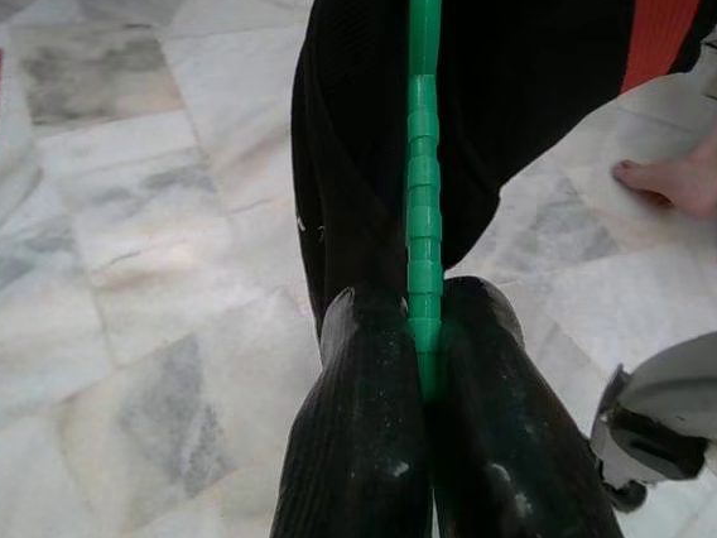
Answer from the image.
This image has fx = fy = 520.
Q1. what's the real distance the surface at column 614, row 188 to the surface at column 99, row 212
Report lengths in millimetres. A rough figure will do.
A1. 1006

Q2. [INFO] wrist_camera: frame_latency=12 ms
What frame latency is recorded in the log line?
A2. 12 ms

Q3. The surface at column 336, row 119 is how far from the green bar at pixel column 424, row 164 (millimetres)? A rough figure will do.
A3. 34

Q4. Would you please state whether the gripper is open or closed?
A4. The gripper is closed, with its two dark fingers holding a green segmented object between them.

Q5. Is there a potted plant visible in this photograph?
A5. No, there is no potted plant visible in the photograph.

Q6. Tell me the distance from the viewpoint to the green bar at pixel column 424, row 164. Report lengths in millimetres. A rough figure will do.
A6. 95

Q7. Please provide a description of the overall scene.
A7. Two dark gripper fingers extend from the bottom of the view and hold a long green segmented object above a floor of pale, grey-veined tiles. Black fabric with a red section lies beyond the fingers, and part of a bare foot is visible at the right. A light-coloured object with a dark part is partly visible at the lower right.

